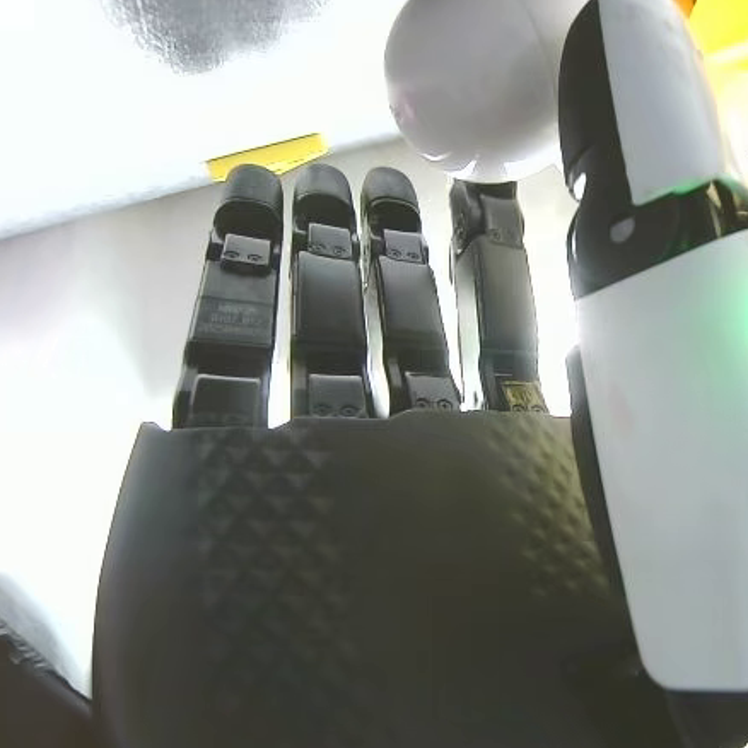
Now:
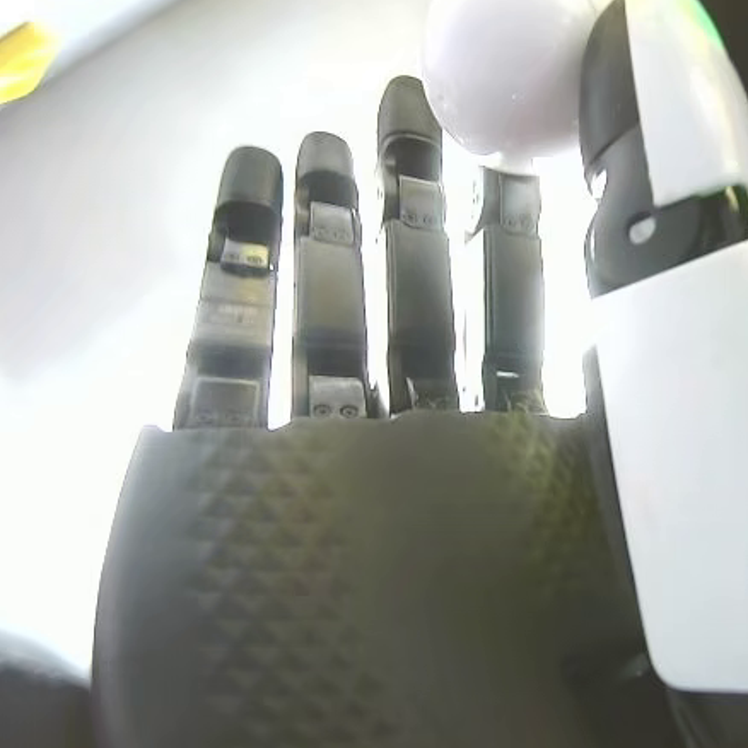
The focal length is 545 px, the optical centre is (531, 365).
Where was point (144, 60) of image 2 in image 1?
[356, 163]
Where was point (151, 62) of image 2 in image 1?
[360, 166]
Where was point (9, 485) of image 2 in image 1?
[99, 463]
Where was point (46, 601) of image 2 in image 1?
[74, 582]
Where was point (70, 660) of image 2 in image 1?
[64, 649]
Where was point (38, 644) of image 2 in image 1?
[45, 622]
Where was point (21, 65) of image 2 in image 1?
[297, 151]
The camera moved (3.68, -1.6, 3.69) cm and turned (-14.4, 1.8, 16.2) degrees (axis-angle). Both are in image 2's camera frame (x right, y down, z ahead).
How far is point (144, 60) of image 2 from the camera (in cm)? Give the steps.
In image 1: (356, 163)
Lens distortion: too large to triangulate
Estimated depth ≈ 28.8 cm
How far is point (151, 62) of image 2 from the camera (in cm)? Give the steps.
In image 1: (360, 166)
Lens distortion: too large to triangulate
Estimated depth ≈ 29.0 cm
